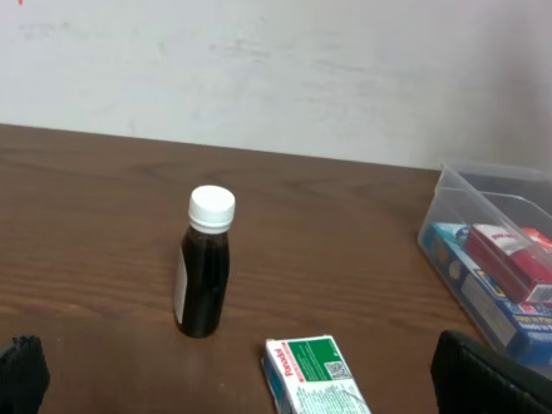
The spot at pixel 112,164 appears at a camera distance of 50.7 centimeters.
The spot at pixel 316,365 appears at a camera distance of 27.0 centimeters.
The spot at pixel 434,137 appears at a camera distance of 67.2 centimeters.
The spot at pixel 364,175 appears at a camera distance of 63.1 centimeters.
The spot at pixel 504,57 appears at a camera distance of 62.0 centimeters.
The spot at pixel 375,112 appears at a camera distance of 63.2 centimeters.
